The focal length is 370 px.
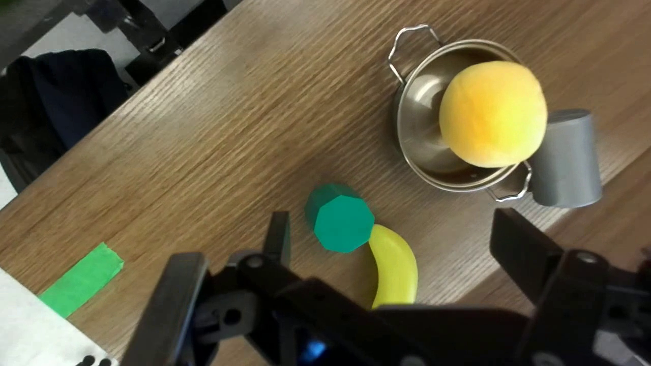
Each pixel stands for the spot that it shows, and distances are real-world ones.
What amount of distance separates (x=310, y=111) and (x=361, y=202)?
0.257ft

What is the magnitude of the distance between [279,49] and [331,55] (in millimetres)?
37

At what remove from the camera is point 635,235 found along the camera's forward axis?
341mm

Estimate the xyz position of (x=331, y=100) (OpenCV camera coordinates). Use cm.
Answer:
(0.4, -6.2, 27.3)

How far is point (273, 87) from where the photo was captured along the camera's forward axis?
10.41 inches

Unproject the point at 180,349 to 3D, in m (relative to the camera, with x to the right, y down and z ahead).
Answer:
(-0.032, 0.036, 0.082)

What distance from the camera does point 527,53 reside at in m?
0.288

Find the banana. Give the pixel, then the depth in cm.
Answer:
(397, 269), 27.8 cm

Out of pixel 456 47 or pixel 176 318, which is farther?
pixel 456 47

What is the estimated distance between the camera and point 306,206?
0.281 m

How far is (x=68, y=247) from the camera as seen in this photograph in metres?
0.267

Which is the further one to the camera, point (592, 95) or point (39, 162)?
point (39, 162)

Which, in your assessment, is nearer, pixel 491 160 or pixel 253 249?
pixel 491 160

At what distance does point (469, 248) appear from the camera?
31.7 cm

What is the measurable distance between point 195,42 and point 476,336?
0.244 m

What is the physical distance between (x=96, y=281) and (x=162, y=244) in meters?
0.055

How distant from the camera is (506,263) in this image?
15.1 centimetres

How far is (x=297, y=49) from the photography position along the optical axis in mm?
261
